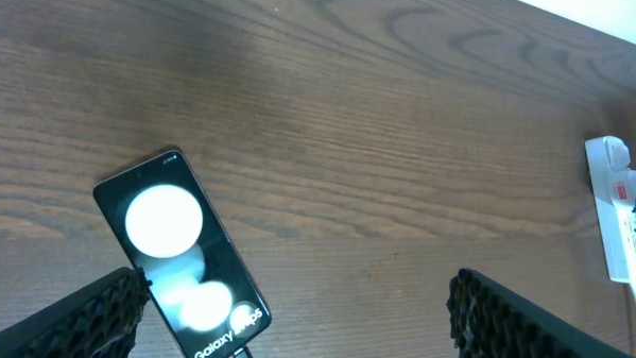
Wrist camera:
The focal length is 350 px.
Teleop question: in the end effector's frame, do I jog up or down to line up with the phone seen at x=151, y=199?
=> Down.
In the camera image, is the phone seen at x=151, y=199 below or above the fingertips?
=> Above.
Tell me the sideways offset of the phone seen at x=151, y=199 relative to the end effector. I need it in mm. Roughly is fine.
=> Left: 112 mm.
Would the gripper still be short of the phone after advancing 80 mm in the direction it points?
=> Yes.
